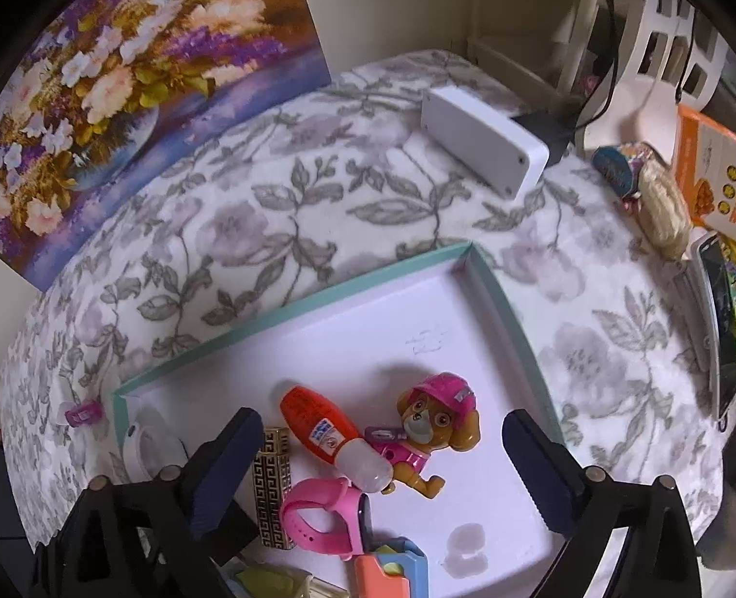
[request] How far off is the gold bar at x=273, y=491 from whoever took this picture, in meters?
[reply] 0.141 meters
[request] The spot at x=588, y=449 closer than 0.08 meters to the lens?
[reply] No
